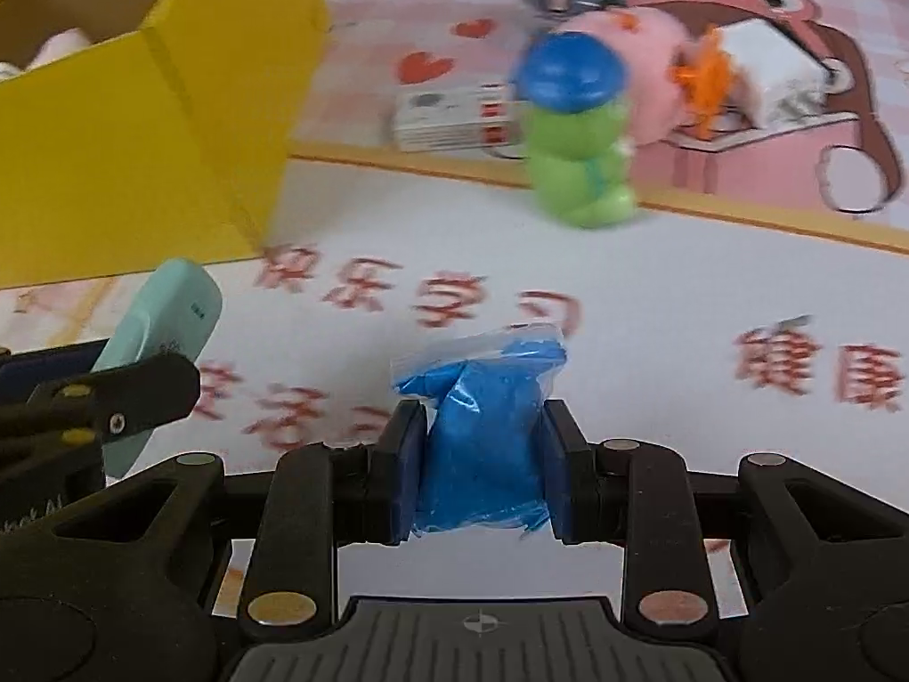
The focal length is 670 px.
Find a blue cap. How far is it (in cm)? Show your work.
Location: (571, 73)
Edges: (523, 61), (624, 86)
Size in pixels = sqrt((624 - 523)**2 + (86 - 61)**2) = 104 px
Real size ~ 3.7 cm
Depth = focal length * real size / size in pixels = 670 * 3.7 / 104 = 23.8 cm
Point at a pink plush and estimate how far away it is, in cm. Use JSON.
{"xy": [645, 36], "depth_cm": 26.7}
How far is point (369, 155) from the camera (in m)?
0.315
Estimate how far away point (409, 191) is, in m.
0.295
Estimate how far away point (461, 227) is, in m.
0.275
